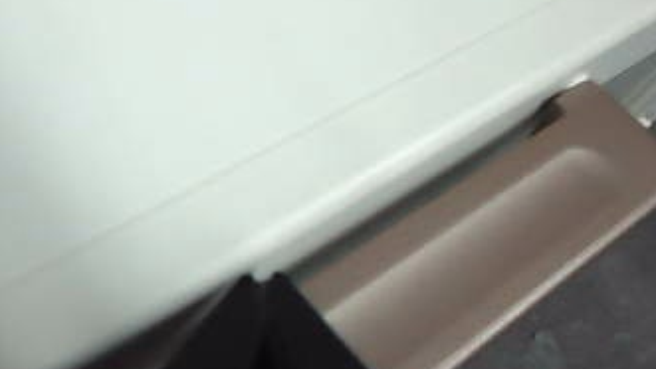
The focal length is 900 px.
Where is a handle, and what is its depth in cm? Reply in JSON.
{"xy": [508, 233], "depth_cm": 15.1}
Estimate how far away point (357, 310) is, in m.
0.14
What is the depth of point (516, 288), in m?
0.14
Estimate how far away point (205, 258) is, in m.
0.12
